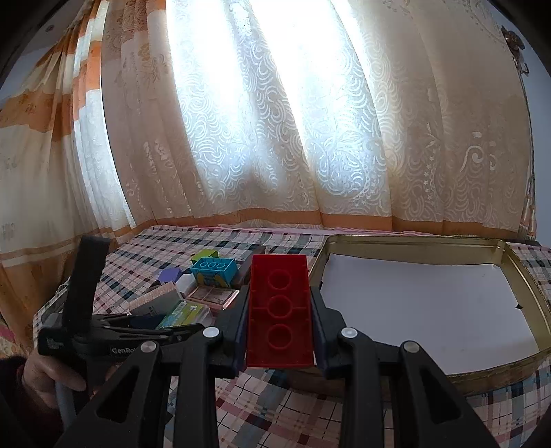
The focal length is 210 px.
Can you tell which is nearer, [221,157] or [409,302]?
[409,302]

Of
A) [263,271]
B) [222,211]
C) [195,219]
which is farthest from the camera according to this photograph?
[195,219]

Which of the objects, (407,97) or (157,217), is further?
(157,217)

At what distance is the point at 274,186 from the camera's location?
0.42m

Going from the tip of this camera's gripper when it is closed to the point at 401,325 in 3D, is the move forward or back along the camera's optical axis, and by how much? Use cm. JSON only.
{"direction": "forward", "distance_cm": 5.1}

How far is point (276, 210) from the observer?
1.508ft

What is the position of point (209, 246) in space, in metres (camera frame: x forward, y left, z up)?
(0.449, 0.150, -0.021)

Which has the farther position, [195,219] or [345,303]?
[195,219]

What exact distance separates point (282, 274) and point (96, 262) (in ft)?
0.49

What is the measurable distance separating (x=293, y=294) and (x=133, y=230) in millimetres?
850

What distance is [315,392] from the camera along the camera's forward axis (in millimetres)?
141

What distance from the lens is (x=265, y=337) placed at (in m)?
0.09

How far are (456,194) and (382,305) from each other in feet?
0.83

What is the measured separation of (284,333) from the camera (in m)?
0.09

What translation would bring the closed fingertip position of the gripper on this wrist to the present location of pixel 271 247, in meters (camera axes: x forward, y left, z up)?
(0.264, 0.013, 0.017)

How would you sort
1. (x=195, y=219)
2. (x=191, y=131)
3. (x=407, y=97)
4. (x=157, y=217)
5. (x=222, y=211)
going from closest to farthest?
(x=407, y=97) → (x=191, y=131) → (x=222, y=211) → (x=195, y=219) → (x=157, y=217)

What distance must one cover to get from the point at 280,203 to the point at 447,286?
0.35 meters

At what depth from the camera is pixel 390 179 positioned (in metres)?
0.32

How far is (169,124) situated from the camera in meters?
0.43

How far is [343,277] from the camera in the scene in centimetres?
26.5

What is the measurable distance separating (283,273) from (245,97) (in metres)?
0.39

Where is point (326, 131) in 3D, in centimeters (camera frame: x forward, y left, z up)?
(31.9, -8.1, 17.9)

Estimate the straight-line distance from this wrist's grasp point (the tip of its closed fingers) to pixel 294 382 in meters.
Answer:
0.08

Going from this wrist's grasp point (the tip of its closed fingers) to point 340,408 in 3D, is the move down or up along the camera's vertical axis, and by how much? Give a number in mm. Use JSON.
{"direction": "down", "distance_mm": 103}

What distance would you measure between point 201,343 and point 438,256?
0.31 meters

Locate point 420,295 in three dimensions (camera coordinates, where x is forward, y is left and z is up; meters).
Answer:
(0.205, -0.171, -0.070)

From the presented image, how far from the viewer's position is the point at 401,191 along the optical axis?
32.3 centimetres
